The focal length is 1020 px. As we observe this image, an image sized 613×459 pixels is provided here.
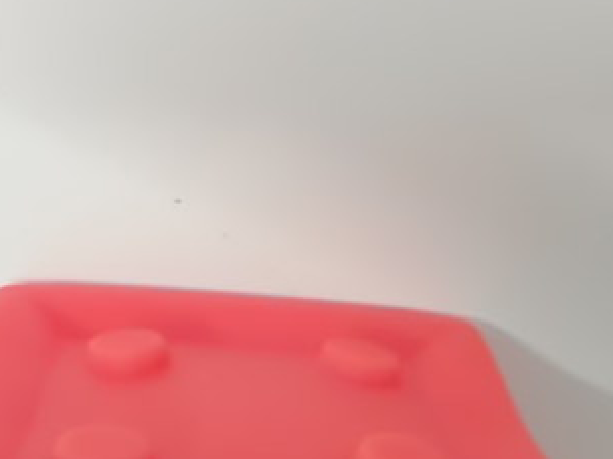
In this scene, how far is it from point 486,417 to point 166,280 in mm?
39

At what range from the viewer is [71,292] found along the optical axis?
0.107 metres

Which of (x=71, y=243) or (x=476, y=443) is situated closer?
(x=476, y=443)

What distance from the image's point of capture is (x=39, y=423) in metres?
0.085

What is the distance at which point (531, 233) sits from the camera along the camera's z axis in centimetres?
11.5

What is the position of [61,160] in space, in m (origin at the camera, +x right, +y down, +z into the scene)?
(-0.026, -0.007, 0.110)

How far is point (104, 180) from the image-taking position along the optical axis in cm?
11.0

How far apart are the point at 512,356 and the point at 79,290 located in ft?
0.162

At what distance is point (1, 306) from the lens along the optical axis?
0.104 metres

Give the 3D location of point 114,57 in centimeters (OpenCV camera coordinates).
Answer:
(-2.0, -1.8, 10.8)

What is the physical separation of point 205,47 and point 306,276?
0.027m

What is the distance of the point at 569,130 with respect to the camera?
0.113m

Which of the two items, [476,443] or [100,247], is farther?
[100,247]

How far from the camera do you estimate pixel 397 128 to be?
11.1 centimetres

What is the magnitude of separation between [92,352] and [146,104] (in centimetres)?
2.9

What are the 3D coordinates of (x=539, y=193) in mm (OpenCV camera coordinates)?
(25, -4, 114)

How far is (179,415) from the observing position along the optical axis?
89 mm

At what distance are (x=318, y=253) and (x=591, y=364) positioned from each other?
0.112 feet

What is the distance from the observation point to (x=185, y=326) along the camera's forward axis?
0.344 ft

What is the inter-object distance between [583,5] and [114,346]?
5.9 cm
